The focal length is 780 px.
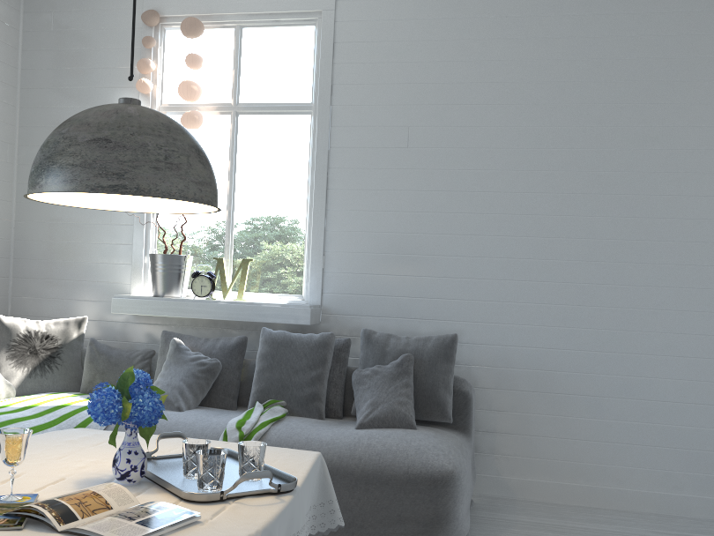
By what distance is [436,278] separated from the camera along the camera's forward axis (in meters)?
5.42

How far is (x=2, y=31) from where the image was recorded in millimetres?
5873

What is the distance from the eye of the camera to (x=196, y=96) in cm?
564

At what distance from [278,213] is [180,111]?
43.2 inches

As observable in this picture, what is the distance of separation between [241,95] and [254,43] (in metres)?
0.39

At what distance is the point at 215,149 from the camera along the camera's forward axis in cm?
583

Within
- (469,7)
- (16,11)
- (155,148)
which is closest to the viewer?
(155,148)

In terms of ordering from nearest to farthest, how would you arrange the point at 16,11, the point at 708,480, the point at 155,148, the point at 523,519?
the point at 155,148 → the point at 523,519 → the point at 708,480 → the point at 16,11

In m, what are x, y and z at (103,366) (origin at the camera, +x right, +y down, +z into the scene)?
(-1.74, 0.68, 5.30)

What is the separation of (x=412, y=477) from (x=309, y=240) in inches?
84.3

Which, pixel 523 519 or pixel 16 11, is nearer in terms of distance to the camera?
pixel 523 519

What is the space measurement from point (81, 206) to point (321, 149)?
10.1 ft

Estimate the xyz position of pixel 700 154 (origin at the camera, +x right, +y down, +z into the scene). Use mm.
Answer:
(2196, -722, 5123)

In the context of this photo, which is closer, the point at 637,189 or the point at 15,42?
the point at 637,189

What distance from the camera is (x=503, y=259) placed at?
5334mm

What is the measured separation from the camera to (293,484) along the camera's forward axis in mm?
2413

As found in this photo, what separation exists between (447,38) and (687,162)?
178 centimetres

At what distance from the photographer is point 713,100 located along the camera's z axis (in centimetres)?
512

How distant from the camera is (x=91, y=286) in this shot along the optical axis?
592cm

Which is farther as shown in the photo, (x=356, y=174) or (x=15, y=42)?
(x=15, y=42)

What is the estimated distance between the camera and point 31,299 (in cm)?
601

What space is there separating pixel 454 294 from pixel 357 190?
0.99 meters

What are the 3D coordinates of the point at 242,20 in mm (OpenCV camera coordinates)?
(-837, -1807, 5771)
